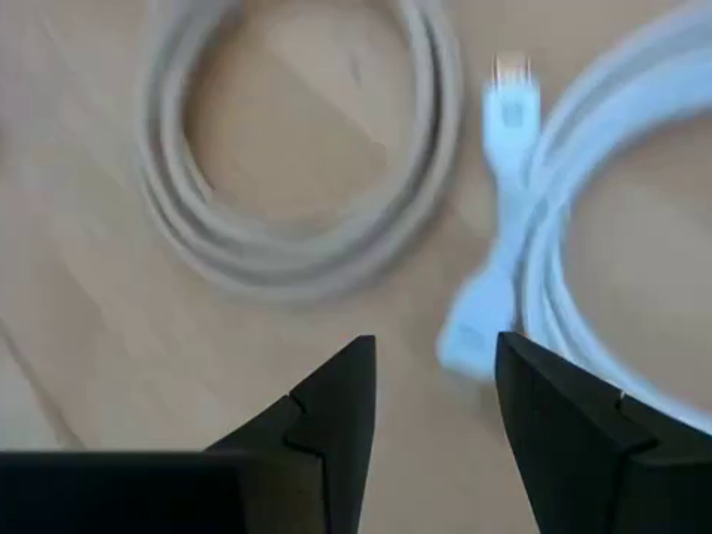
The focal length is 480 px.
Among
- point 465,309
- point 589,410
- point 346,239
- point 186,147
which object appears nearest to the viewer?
point 589,410

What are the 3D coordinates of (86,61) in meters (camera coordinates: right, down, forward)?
(-0.132, -0.101, 0.244)

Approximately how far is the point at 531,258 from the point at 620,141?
4.6 centimetres

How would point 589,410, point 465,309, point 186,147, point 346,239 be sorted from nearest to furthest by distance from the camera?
1. point 589,410
2. point 465,309
3. point 346,239
4. point 186,147

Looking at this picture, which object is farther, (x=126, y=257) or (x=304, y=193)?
(x=126, y=257)

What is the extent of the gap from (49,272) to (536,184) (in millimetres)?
226

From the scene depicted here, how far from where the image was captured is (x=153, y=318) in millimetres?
216

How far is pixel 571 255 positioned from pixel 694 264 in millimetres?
37

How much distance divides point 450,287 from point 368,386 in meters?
0.093

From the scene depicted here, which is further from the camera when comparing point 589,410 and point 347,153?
point 347,153

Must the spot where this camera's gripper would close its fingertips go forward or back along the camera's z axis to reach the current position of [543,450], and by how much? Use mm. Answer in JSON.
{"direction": "back", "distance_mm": 31}

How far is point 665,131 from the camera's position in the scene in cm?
15.0

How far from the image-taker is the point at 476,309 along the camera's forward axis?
0.150 meters

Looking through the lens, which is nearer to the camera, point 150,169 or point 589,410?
point 589,410

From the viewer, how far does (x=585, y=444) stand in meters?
0.064

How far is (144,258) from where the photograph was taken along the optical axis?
22.1 cm

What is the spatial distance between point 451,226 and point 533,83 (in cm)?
5.6

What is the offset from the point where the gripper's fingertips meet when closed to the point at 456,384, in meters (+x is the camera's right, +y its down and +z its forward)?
(0.018, 0.022, 0.059)

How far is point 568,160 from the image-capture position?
0.149 m

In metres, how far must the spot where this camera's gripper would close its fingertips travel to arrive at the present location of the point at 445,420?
0.071

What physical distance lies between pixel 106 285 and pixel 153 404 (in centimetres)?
6.0

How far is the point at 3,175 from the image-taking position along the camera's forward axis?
25.8 cm

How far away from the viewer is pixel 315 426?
2.51 inches

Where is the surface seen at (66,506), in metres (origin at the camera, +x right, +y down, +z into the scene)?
(-0.022, 0.018, 0.037)

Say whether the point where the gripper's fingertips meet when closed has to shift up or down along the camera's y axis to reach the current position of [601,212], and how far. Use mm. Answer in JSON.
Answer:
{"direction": "up", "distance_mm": 37}

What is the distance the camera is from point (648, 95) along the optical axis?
0.462 feet

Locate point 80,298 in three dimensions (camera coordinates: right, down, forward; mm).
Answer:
(-129, 15, 232)
